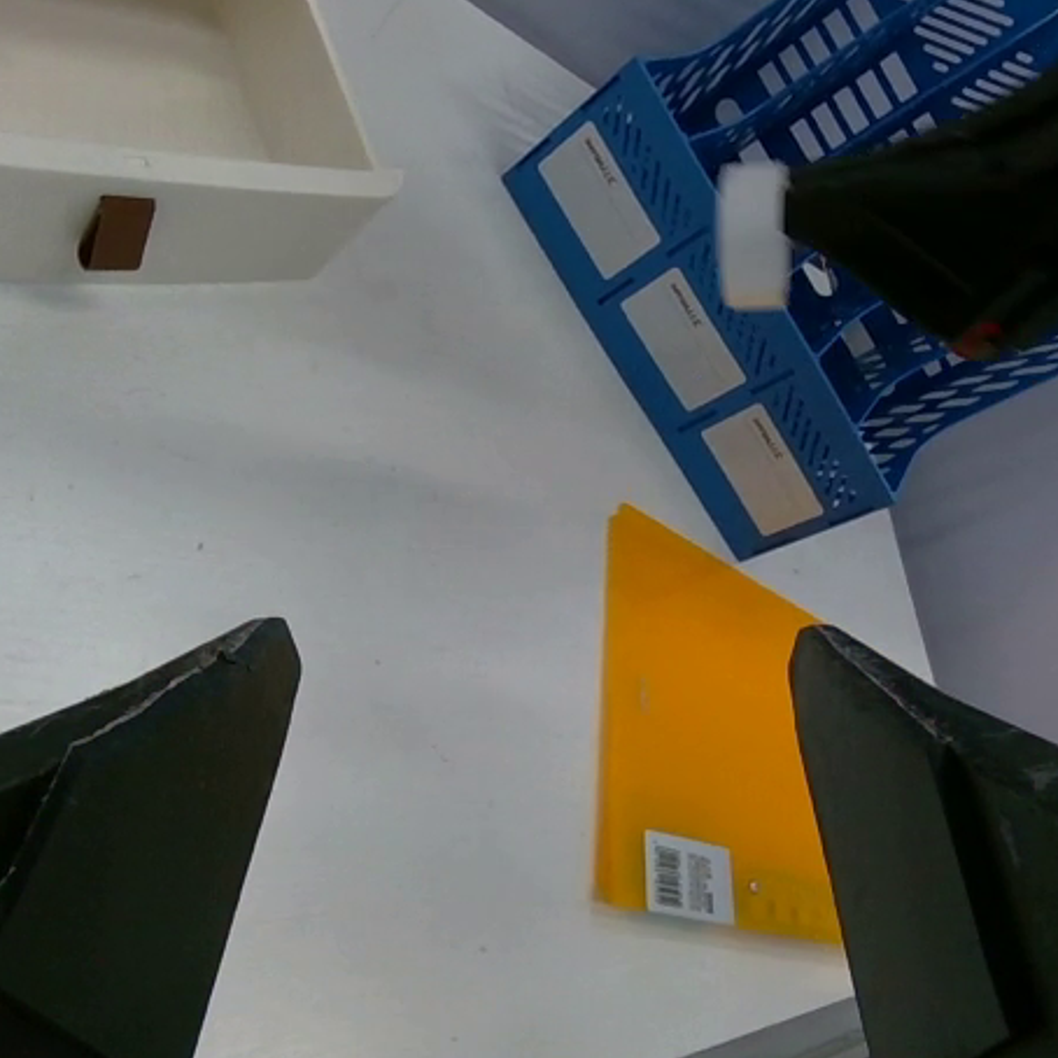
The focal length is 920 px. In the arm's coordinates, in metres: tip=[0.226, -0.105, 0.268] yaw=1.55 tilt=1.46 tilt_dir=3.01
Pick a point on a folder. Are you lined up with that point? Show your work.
Folder: at (707, 837)
Going straight down, the gripper lands at: (32, 855)
Gap right in the image ≈ 0.350 m
Gap up in the image ≈ 0.058 m
Image right, in the arm's axes = (cos(yaw), sin(yaw)) = (cos(1.55), sin(1.55)) = (0.021, 1.000)
Image up, in the arm's axes = (-sin(yaw), cos(yaw)) = (-1.000, 0.021)
Move = gap right × image right + gap up × image up = 0.350 × (0.021, 1.000) + 0.058 × (-1.000, 0.021) = (-0.051, 0.351) m
Goal = tip + move = (0.226, -0.105) + (-0.051, 0.351) = (0.175, 0.246) m
Distance to move = √((-0.051)² + 0.351²) = 0.355 m
Lined up (within 0.02 m)? 0.355 ≥ 0.02, so no
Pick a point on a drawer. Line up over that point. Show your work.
Drawer: at (17, 99)
Going straight down, the gripper lands at: (32, 855)
Gap right in the image ≈ -0.096 m
Gap up in the image ≈ 0.299 m
Image right, in the arm's axes = (cos(yaw), sin(yaw)) = (cos(1.55), sin(1.55)) = (0.021, 1.000)
Image up, in the arm's axes = (-sin(yaw), cos(yaw)) = (-1.000, 0.021)
Move = gap right × image right + gap up × image up = -0.096 × (0.021, 1.000) + 0.299 × (-1.000, 0.021) = (-0.301, -0.090) m
Goal = tip + move = (0.226, -0.105) + (-0.301, -0.090) = (-0.075, -0.195) m
Distance to move = √((-0.301)² + (-0.090)²) = 0.314 m
Lined up to begin with (within 0.02 m)? 0.314 ≥ 0.02, so no
